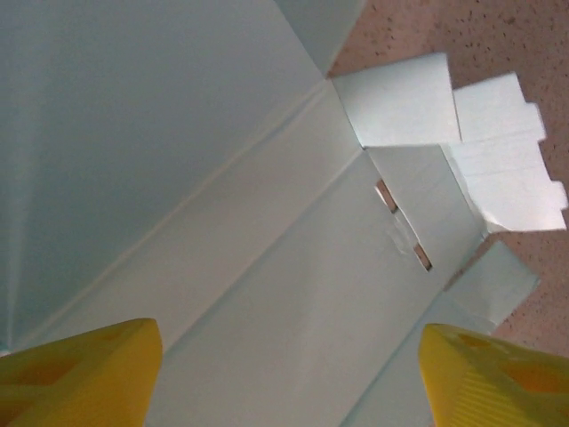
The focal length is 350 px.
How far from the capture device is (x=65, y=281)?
11.1cm

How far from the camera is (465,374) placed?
0.070m

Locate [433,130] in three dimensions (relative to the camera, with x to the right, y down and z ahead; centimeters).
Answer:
(5.7, -3.1, 13.1)

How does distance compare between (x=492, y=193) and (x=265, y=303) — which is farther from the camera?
(x=492, y=193)

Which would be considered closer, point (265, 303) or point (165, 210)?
point (165, 210)

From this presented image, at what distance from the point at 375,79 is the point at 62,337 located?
146 mm

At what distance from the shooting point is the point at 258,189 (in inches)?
5.51

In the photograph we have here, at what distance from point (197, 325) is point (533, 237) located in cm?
24.4

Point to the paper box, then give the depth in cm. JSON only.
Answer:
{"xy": [267, 222], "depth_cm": 14.4}

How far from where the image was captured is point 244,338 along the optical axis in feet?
0.478

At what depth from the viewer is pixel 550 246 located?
10.34 inches

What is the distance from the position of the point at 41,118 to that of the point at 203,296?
0.080 meters

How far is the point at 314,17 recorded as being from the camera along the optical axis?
142mm

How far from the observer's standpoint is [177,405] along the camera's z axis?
0.135 meters

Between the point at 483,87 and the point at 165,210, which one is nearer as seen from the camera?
the point at 165,210

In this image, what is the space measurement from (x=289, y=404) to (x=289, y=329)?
0.123 feet

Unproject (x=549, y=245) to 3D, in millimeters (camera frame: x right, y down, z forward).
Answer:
(203, 24, 261)

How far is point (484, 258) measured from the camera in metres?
0.220
